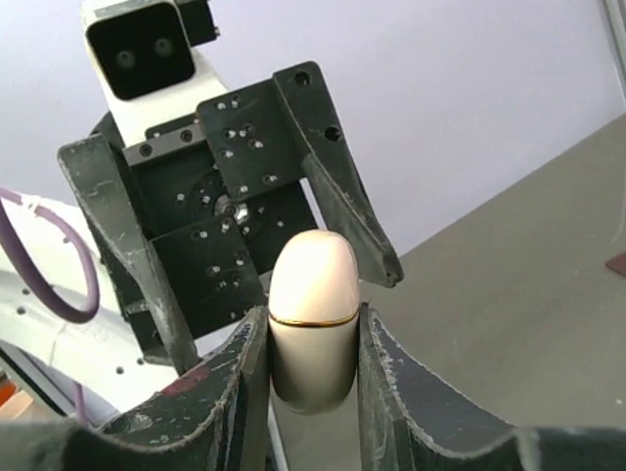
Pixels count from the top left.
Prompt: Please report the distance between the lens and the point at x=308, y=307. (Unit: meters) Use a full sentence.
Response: The point at x=308, y=307 has a depth from the camera of 0.125 meters.

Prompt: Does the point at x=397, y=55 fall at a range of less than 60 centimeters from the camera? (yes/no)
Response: no

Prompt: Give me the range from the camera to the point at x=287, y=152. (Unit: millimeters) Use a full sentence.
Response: Looking through the camera, the point at x=287, y=152 is about 255 millimeters away.

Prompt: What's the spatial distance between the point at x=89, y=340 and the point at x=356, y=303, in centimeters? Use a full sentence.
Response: A string stretched from the point at x=89, y=340 to the point at x=356, y=303 would measure 40.2 centimeters.

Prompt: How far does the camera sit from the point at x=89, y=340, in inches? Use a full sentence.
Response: The point at x=89, y=340 sits 18.5 inches from the camera.

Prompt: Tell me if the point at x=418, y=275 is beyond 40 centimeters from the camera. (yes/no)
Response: yes

